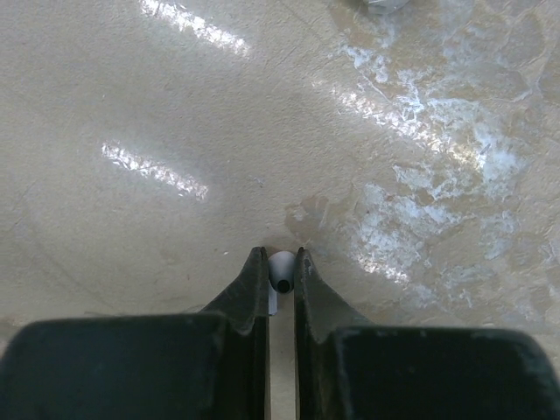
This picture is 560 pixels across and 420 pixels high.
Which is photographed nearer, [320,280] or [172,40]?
[320,280]

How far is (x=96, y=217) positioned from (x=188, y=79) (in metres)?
0.073

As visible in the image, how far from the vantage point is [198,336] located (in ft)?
0.113

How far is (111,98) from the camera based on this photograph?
0.455 feet

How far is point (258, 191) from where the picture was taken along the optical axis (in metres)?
0.146

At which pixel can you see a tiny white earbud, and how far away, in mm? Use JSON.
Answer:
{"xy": [283, 269], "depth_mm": 146}

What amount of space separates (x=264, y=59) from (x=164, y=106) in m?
0.044

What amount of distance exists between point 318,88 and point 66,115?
0.342 ft

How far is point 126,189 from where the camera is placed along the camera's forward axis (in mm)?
148

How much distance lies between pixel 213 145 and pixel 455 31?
0.102 metres

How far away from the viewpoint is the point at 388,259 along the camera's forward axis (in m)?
0.151

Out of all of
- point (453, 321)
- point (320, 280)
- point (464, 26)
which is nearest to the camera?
point (453, 321)

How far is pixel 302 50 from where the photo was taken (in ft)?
0.430

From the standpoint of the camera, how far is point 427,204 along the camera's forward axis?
14.4 centimetres

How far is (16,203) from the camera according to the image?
5.97 inches

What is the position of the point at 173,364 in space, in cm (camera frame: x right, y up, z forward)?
(-1.0, -1.3, 3.1)

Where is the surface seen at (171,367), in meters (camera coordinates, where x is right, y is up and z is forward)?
(-0.010, -0.014, 0.031)

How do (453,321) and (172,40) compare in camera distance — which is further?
(172,40)
